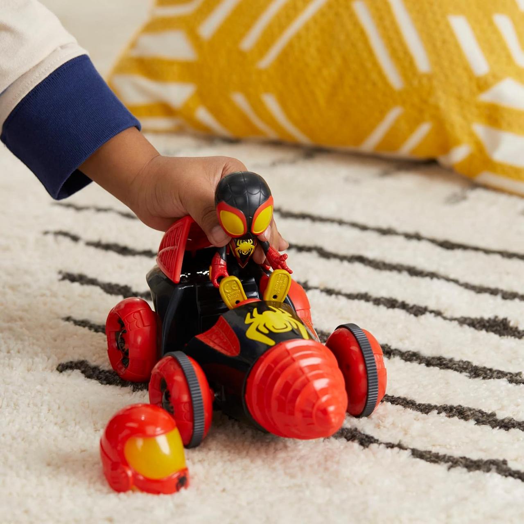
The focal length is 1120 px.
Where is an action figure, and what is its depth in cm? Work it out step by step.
Position in the image: (244, 224)
Endpoints: (243, 171), (246, 272)
Size in the image = sqrt((246 - 243)^2 + (272 - 171)^2) = 101 px
Actual size: about 5.7 cm
Distance from the camera = focal length * actual size / size in the image = 1120 * 5.7 / 101 = 63.2 cm
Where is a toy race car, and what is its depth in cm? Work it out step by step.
Position in the image: (240, 340)
Endpoints: (127, 299), (372, 409)
Size in the image = sqrt((372 - 127)^2 + (409 - 299)^2) = 269 px
Actual size: about 15.1 cm
Distance from the camera = focal length * actual size / size in the image = 1120 * 15.1 / 269 = 62.9 cm
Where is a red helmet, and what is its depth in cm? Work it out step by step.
Position in the image: (143, 451)
Endpoints: (118, 412), (171, 492)
Size in the image = sqrt((171 - 118)^2 + (492 - 412)^2) = 96 px
Actual size: about 4.9 cm
Distance from the camera = focal length * actual size / size in the image = 1120 * 4.9 / 96 = 57.2 cm
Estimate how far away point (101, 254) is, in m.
0.869
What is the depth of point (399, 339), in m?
0.744
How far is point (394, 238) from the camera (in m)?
0.918
